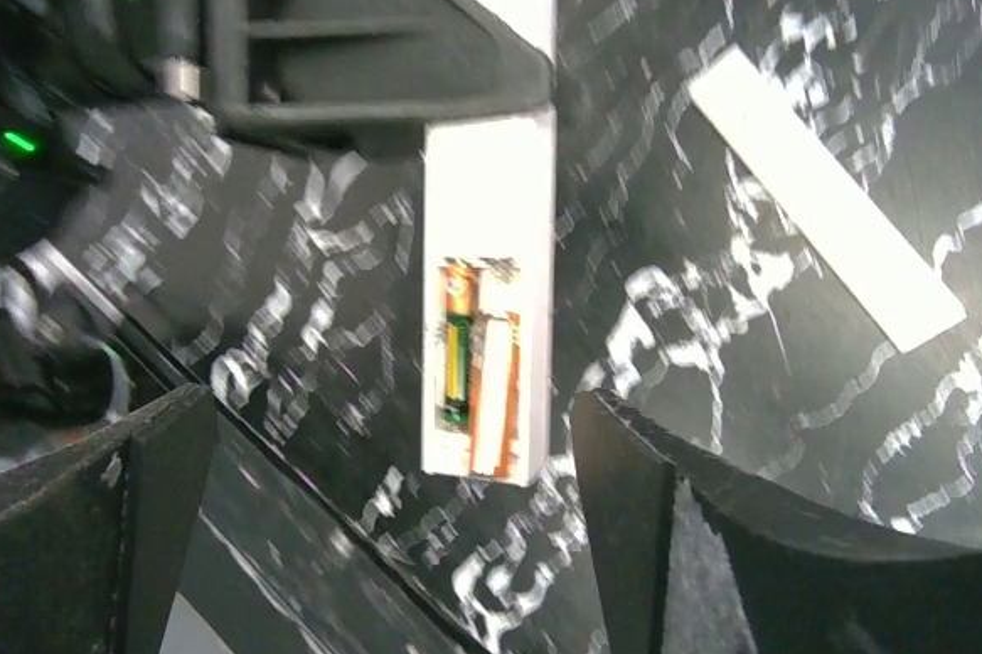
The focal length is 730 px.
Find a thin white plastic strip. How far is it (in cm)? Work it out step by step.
Location: (885, 273)
Opposite edges: (711, 66), (937, 334)
Size in the image = sqrt((937 - 711)**2 + (334 - 66)**2) = 351 px
Physical size ~ 15.6 cm
Depth = focal length * physical size / size in the image = 730 * 15.6 / 351 = 32.4 cm
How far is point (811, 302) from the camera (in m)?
0.327
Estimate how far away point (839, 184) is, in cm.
32.3
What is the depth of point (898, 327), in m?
0.310
